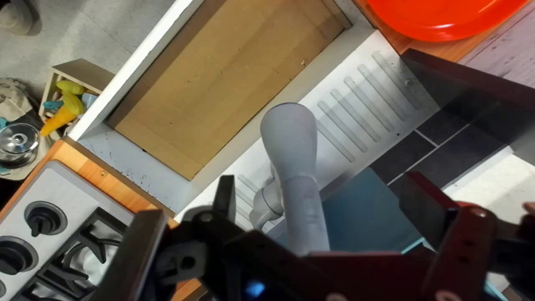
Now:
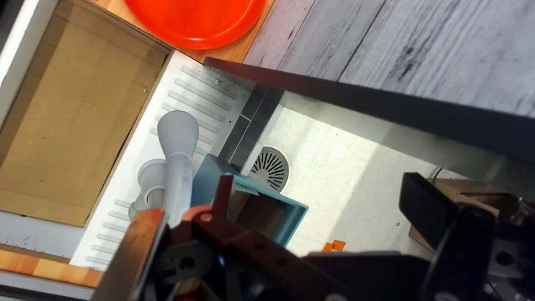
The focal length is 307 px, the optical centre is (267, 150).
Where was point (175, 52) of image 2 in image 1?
[375, 32]
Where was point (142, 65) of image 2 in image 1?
[313, 33]
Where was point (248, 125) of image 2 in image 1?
[432, 150]
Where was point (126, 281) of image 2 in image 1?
on the gripper
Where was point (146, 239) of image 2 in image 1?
on the gripper
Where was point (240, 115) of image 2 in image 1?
[415, 131]
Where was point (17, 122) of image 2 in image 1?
[171, 58]
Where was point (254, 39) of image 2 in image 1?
[479, 42]
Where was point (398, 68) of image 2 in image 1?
out of view
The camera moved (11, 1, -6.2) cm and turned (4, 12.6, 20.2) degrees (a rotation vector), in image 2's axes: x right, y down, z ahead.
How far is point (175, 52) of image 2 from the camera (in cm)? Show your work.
Match in image 1: (375, 32)
Lens distortion: small
Without the rotation = (375, 32) rotated by (-4, -12.6, -20.2) degrees = (263, 43)
Disparity in x = 263 - 175 = 88 px
Pixels from centre = 263 - 267 = -4 px
Depth = (focal length * move right - pixels from centre * move ahead) / disparity = (307 * 11 - (-4) * (-6.2)) / 88 = (3377 - 24.8) / 88 = 3352.2 / 88 = 38.1 cm
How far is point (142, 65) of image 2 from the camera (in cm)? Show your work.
Match in image 1: (313, 33)
Lens distortion: small
Without the rotation = (313, 33) rotated by (-4, -12.6, -20.2) degrees = (207, 59)
Disparity in x = 207 - 142 = 65 px
Pixels from centre = 207 - 267 = -60 px
Depth = (focal length * move right - pixels from centre * move ahead) / disparity = (307 * 11 - (-60) * (-6.2)) / 65 = (3377 - 372) / 65 = 3005 / 65 = 46.2 cm
